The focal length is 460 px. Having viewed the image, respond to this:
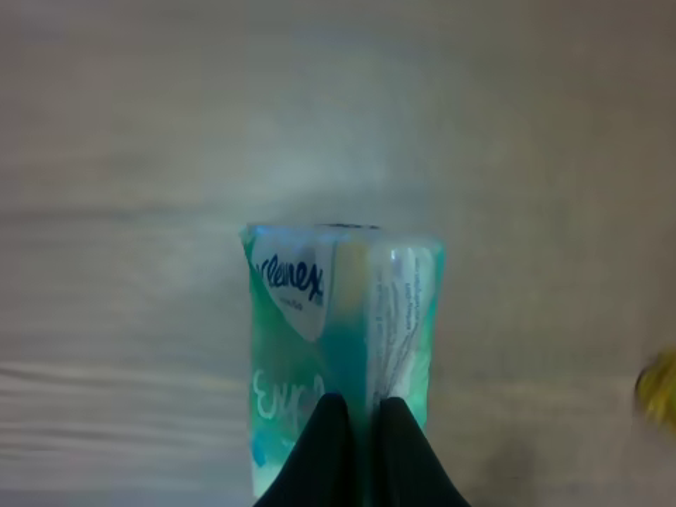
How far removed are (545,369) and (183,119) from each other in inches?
10.93

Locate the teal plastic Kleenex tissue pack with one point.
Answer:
[340,310]

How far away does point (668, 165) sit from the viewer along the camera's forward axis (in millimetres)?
295

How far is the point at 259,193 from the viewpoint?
0.279 metres

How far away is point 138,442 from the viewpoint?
279 millimetres

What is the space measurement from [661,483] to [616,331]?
115 mm

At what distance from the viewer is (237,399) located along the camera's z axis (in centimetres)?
28.1

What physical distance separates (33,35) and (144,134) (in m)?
0.079

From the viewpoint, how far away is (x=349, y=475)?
0.263ft

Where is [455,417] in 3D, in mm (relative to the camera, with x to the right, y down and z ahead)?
(77, 106, 290)

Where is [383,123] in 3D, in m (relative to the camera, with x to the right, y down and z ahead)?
(0.029, -0.081, 0.283)

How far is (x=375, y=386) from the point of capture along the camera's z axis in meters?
0.087

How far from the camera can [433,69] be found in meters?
0.284

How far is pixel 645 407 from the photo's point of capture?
292 mm

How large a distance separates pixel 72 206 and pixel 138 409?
0.405ft
